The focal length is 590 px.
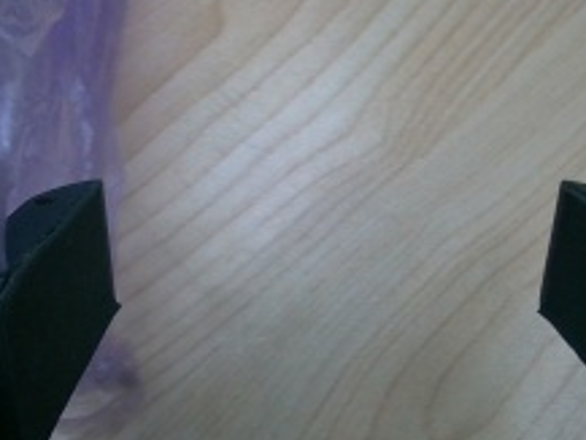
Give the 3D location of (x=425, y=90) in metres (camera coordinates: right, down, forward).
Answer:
(0.036, -0.035, 0.158)

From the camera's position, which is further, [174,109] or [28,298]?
[174,109]

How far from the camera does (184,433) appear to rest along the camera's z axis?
0.396 ft

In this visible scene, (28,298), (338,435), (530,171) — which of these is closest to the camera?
(28,298)

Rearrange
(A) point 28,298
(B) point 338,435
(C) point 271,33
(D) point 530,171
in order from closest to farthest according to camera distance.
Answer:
(A) point 28,298
(B) point 338,435
(D) point 530,171
(C) point 271,33

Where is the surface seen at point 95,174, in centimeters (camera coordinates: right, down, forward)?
(-5.2, -1.2, 15.4)

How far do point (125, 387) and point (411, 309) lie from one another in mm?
64

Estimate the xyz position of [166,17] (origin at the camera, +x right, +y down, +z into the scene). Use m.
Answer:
(-0.040, -0.063, 0.181)

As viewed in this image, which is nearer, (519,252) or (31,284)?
(31,284)

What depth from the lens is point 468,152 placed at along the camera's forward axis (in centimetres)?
14.8

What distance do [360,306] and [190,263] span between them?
4.1cm

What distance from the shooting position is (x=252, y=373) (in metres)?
0.126

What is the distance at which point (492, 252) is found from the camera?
13.4 centimetres

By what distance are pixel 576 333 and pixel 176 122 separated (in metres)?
0.111

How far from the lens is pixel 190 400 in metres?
0.124

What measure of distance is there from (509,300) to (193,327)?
0.070m

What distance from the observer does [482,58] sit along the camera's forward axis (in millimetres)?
162

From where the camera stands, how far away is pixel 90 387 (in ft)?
0.416

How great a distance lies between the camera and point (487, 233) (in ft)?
0.448

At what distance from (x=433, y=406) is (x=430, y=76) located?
0.287 ft

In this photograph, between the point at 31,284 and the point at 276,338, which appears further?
the point at 276,338

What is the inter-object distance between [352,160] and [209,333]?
56 mm

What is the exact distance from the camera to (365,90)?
0.160m
